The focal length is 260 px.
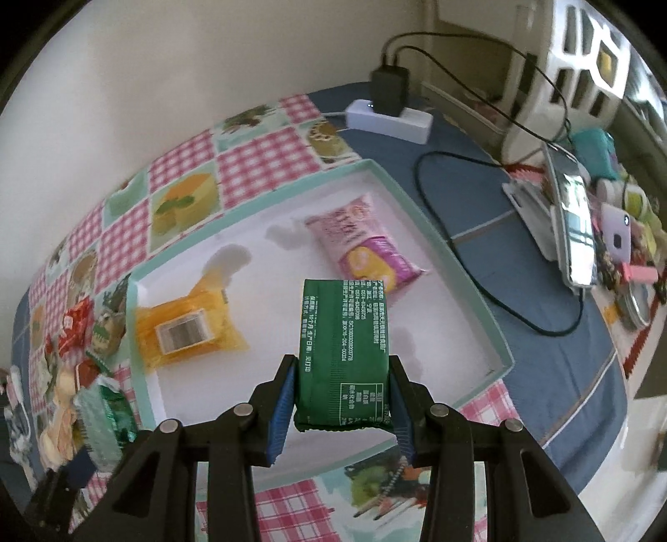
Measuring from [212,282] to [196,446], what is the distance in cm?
15.7

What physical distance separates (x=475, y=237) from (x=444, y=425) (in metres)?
0.214

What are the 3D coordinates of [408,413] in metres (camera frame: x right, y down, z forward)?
(0.023, 0.039, 0.075)

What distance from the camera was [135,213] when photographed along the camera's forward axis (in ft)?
0.959

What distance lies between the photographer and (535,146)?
237 millimetres

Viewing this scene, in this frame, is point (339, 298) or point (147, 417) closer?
point (339, 298)

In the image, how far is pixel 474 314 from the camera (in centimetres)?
18.4

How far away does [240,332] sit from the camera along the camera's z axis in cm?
20.8

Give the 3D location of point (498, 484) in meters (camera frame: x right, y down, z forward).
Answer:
(0.046, 0.054, 0.047)

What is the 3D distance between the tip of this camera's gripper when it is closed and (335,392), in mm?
29

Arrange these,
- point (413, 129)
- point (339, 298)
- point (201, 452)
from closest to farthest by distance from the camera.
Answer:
point (201, 452) → point (339, 298) → point (413, 129)

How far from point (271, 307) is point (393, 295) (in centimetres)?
10.2

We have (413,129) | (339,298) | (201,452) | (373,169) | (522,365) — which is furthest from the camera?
(413,129)

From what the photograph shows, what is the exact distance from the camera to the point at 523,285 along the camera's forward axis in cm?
20.2

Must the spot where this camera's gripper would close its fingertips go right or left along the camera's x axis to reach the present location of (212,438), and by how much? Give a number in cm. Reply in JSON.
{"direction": "left", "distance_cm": 3.7}

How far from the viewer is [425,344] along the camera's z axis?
19.0 cm

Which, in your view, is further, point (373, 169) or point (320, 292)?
point (373, 169)

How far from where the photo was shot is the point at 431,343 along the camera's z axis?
0.190m

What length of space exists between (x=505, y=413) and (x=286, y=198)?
0.281 m

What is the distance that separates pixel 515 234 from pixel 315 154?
0.255 meters

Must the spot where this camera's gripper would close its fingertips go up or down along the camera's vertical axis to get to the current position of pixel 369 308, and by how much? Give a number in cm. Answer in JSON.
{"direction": "up", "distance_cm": 3.0}

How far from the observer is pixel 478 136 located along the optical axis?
0.331 m

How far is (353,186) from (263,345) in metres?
0.181

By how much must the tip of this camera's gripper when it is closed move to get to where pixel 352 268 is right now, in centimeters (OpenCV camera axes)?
(0.9, -5.5, 5.7)

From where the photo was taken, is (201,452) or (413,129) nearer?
(201,452)

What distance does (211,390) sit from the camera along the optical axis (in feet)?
0.625

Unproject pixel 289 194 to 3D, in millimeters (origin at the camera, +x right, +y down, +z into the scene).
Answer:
(-47, -97, 235)
